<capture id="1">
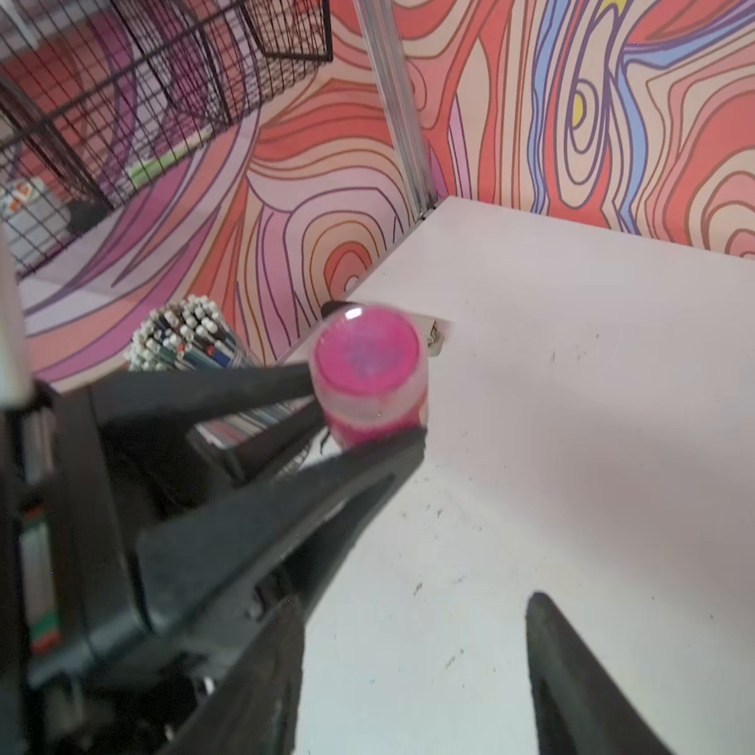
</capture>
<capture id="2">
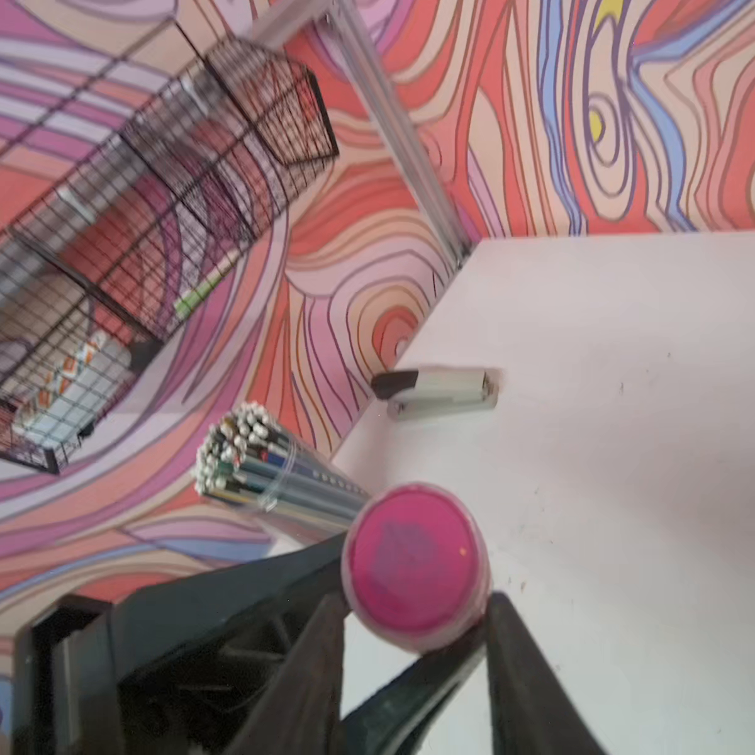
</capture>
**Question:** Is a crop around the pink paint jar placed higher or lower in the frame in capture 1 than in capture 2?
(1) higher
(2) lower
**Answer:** (1) higher

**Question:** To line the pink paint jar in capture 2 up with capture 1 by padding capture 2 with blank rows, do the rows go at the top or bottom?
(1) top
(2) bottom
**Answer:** (2) bottom

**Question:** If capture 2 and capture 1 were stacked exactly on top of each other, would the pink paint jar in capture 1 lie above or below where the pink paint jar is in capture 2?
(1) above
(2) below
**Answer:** (1) above

